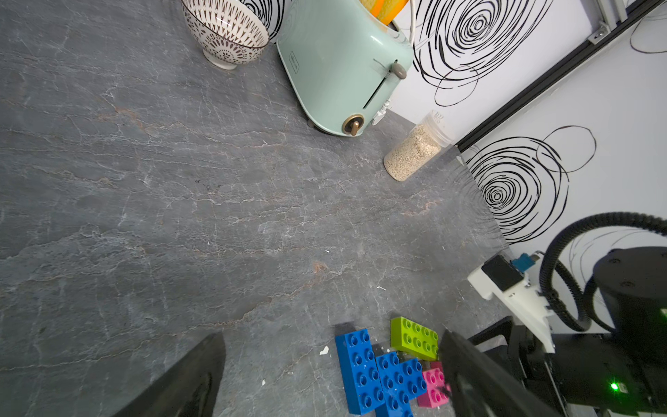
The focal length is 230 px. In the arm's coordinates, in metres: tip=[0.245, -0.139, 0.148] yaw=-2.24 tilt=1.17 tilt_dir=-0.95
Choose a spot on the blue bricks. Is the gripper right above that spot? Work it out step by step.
Blue bricks: pixel (374, 377)
Spot straight below the gripper: (235, 365)
Error right in the image ≈ 0.132 m
Error up in the image ≈ -0.006 m
Image right, in the arm's axes = (cos(yaw), sin(yaw)) = (cos(-2.24), sin(-2.24)) = (-0.620, -0.784)
Image up, in the arm's axes = (-sin(yaw), cos(yaw)) = (0.784, -0.620)
Move = error right * image right + error up * image up = 0.132 * (-0.620, -0.784) + (-0.006) * (0.784, -0.620) = (-0.087, -0.100) m
Target = tip + move = (0.245, -0.139) + (-0.087, -0.100) = (0.158, -0.239) m
Length of the move = sqrt((-0.087)^2 + (-0.100)^2) = 0.133 m
Lined up (within 0.02 m)? 0.133 >= 0.02, so no
